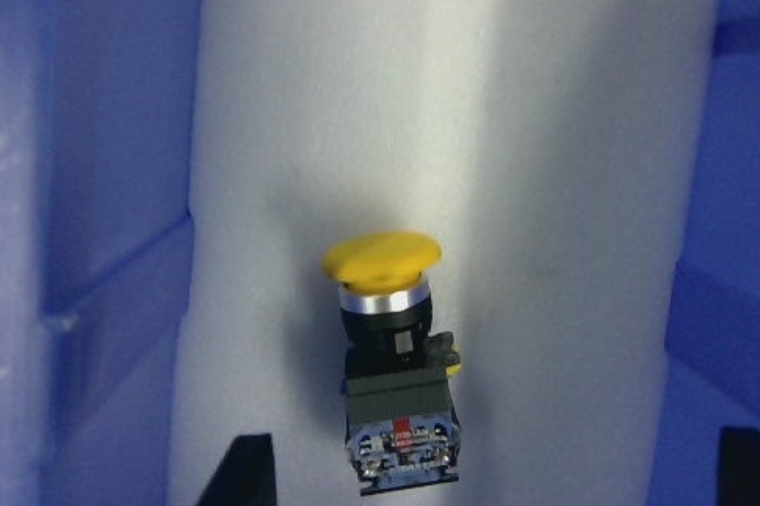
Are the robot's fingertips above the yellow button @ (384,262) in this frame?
no
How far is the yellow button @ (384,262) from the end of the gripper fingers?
79 millimeters
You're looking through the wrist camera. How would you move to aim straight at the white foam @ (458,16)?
left by 6 millimeters; up by 104 millimeters
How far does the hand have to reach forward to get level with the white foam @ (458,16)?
99 millimeters
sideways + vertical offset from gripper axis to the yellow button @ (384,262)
left by 29 millimeters; up by 26 millimeters
